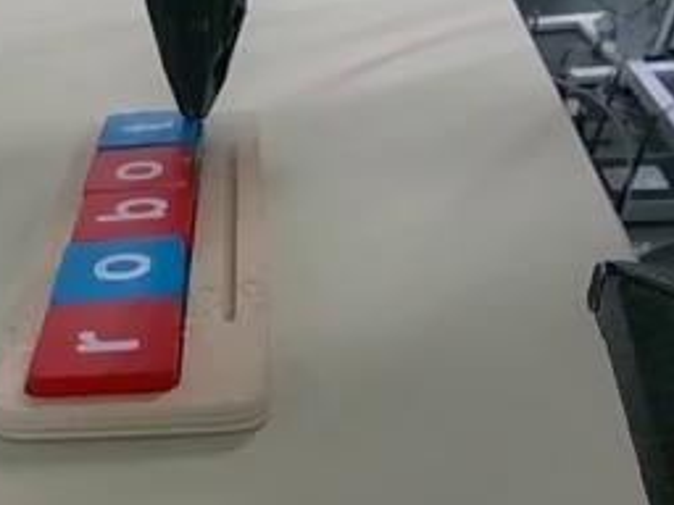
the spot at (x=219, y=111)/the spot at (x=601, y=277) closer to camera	The spot at (x=601, y=277).
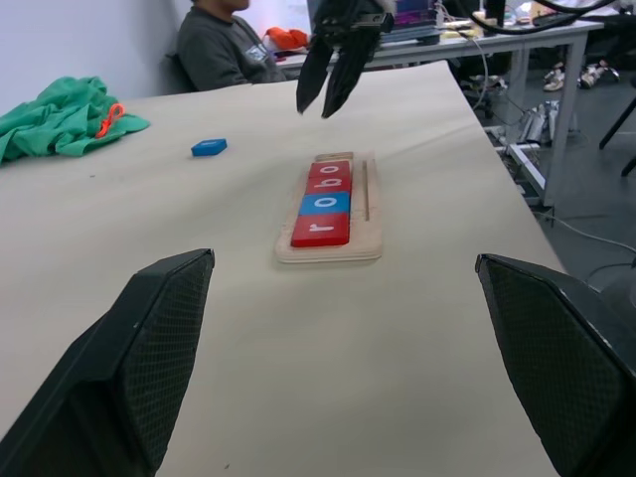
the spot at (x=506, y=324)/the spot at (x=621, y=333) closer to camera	The spot at (x=621, y=333).
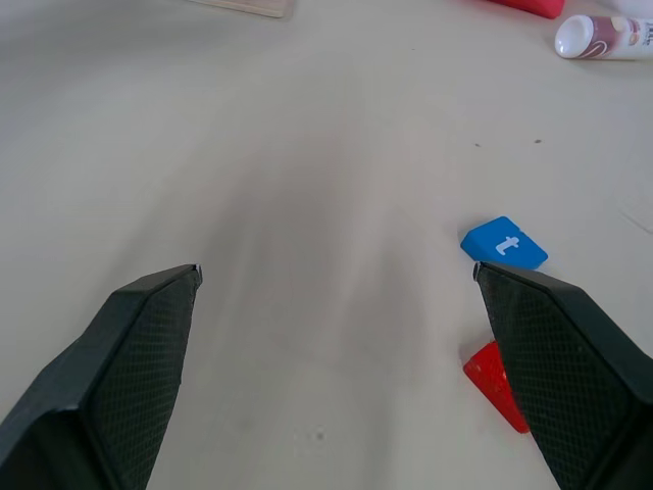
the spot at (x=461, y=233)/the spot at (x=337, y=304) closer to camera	The spot at (x=337, y=304).
